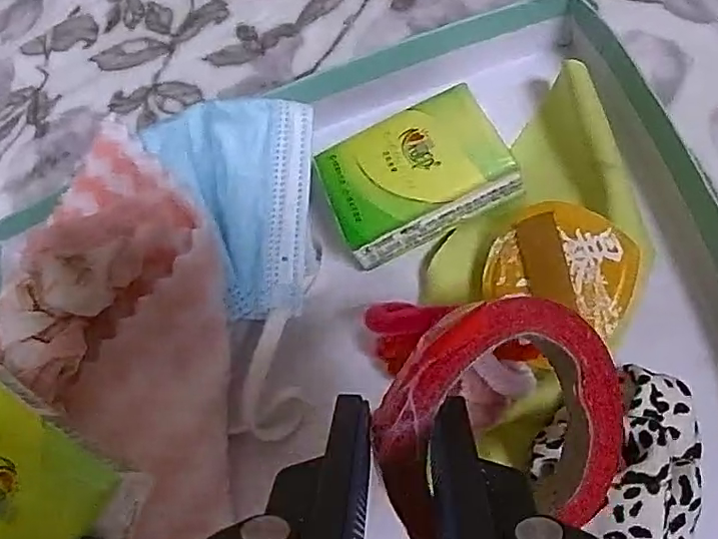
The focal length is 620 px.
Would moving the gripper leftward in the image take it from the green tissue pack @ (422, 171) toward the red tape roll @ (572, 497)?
No.
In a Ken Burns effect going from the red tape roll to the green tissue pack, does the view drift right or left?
Left.
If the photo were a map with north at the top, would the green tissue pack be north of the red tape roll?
Yes.
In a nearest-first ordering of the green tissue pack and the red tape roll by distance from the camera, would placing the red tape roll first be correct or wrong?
Correct.
